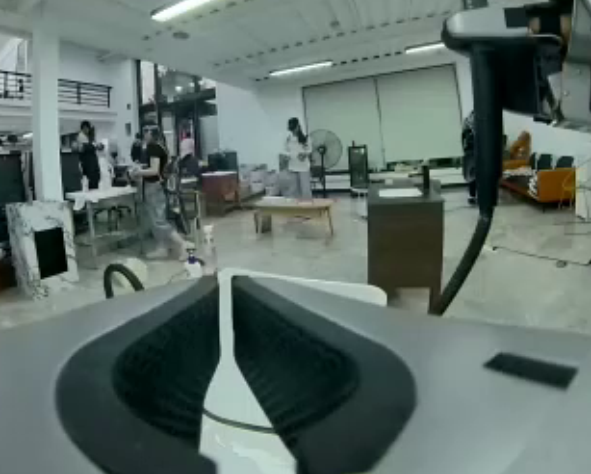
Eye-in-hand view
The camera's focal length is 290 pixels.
distance camera the spot at column 405, row 114
Round it.
Approximately 5.0 m.
How far away does the spot at column 43, row 216 sit from the point where this was shot? Round it.
Approximately 1.8 m.
Which is further into the scene, the spot at column 385, row 93 or the spot at column 153, row 270?
The spot at column 385, row 93.
How far back from the lens is the spot at column 353, row 87? Round it.
Approximately 4.9 m.
Say the depth of the spot at column 6, row 164. Round it.
Approximately 1.8 m.
what's the real distance the spot at column 385, row 93 to the spot at column 320, row 245
Round it.
Approximately 3.3 m.
The spot at column 320, row 245 is how far from the camera? Round it.
Approximately 3.5 m.
What distance is there between the spot at column 153, row 270 and the spot at column 43, row 216? Round it.
Approximately 1.2 m.
